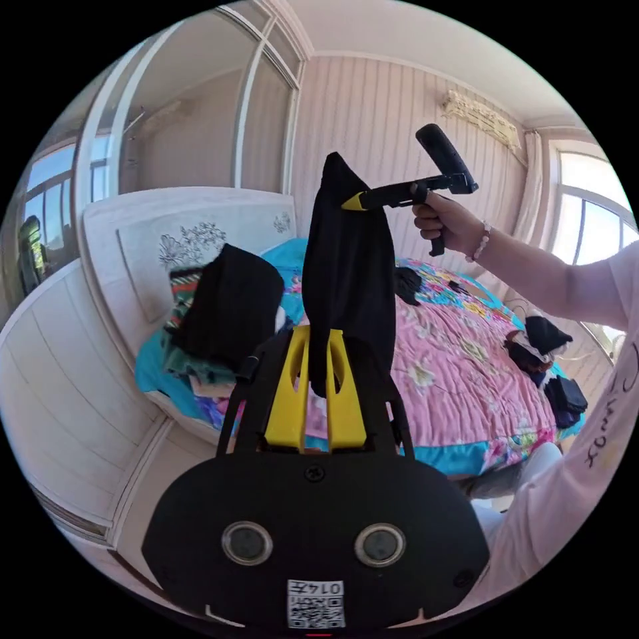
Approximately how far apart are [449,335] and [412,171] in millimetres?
1734

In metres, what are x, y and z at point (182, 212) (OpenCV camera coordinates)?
(-0.544, -0.444, 0.525)

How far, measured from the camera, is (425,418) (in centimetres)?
41.0

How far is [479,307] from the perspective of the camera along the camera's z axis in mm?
1081

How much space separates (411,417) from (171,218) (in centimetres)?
100.3

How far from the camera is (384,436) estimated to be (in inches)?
2.37

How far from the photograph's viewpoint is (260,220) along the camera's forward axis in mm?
1141

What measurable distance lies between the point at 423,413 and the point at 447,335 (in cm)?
48.2

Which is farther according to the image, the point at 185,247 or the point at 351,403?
the point at 185,247

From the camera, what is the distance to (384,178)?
146.7cm

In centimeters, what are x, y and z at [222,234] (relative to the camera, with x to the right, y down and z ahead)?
(-50.0, -46.2, 80.3)

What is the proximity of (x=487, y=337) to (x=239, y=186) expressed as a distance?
1.670 m

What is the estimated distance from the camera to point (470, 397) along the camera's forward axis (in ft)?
1.512

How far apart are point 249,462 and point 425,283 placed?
4.982 ft

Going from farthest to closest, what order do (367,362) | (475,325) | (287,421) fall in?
(475,325), (367,362), (287,421)

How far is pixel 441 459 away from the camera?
0.338 m

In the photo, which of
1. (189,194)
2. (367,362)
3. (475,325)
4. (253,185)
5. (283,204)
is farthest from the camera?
(283,204)

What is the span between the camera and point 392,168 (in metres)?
1.386

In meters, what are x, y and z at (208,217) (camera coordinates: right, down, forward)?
(-0.518, -0.493, 0.677)

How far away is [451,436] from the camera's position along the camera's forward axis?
1.217 feet

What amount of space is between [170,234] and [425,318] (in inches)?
44.72

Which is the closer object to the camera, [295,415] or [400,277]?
[295,415]

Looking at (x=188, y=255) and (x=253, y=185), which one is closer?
(x=188, y=255)
